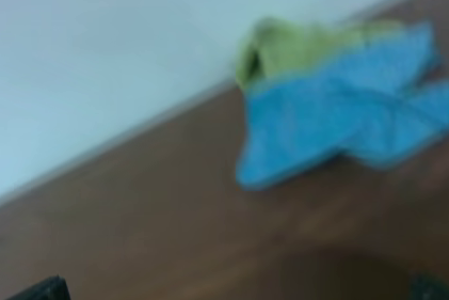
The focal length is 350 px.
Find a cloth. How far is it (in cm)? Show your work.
Location: (353, 110)
Edge pixels: (241, 156), (444, 80)
Apparent size = √((444 - 241)² + (156 - 80)²) = 217 px
True size ≈ 23.3 cm
Depth = focal length · true size / apparent size = 350 · 23.3 / 217 = 37.6 cm
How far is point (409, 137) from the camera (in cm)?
31.9
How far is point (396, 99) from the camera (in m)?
0.334
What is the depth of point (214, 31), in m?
0.522
